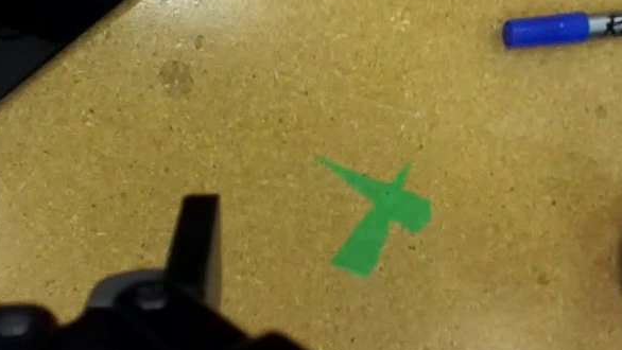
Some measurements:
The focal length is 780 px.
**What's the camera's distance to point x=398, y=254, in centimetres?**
46.3 centimetres.

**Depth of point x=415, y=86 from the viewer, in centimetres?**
45.0 centimetres.

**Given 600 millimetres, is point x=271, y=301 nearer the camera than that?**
Yes.

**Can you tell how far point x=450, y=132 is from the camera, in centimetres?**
45.7 centimetres.

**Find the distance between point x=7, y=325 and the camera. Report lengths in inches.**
4.2 inches.

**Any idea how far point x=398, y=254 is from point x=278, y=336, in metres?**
0.369 metres.

